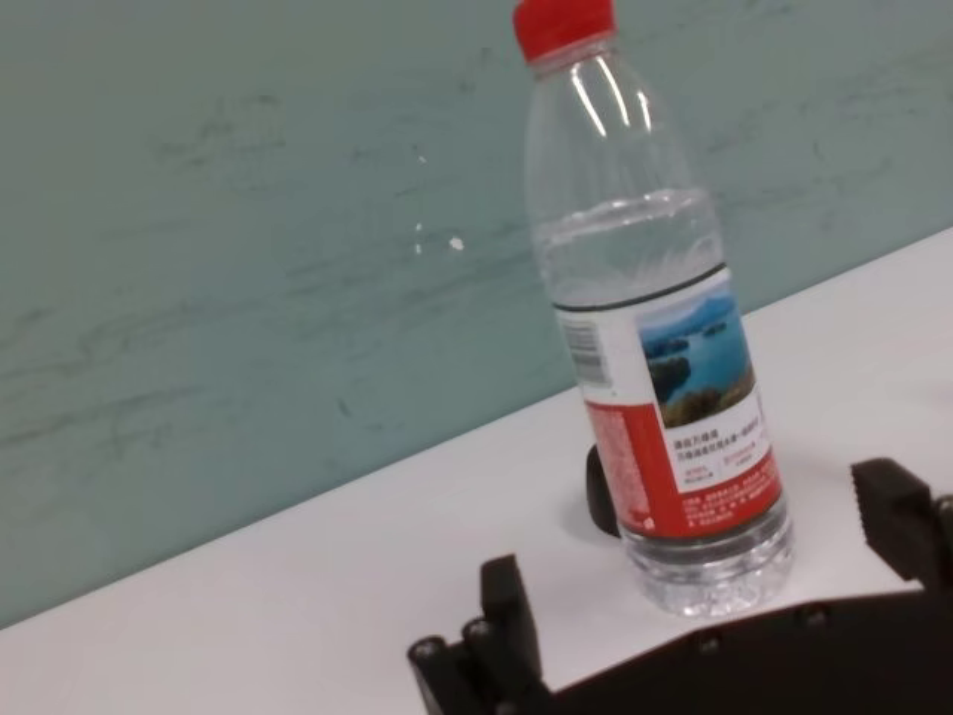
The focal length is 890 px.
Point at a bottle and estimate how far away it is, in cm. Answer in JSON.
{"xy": [627, 239], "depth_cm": 28.9}
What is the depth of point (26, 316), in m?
0.503
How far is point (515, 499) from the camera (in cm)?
48.6
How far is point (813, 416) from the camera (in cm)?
47.8
